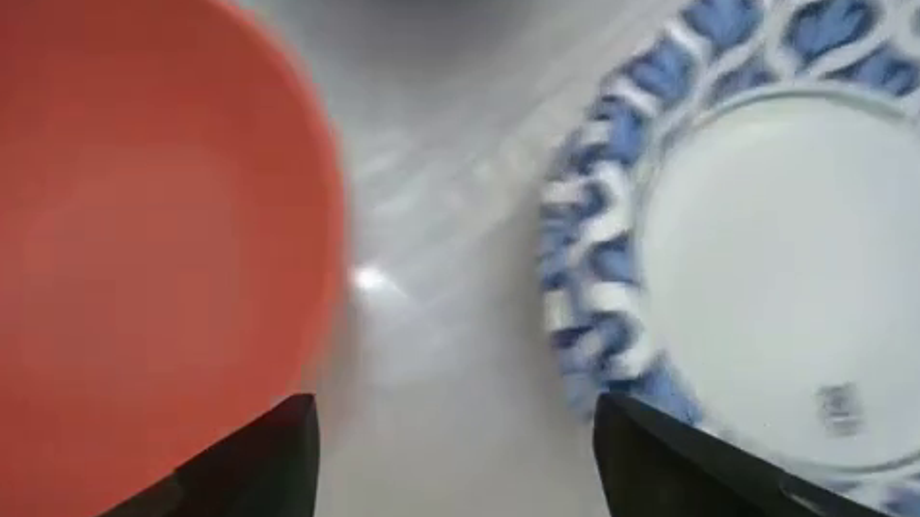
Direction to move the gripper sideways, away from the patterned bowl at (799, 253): left.
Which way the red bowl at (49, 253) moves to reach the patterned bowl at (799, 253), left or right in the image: right.
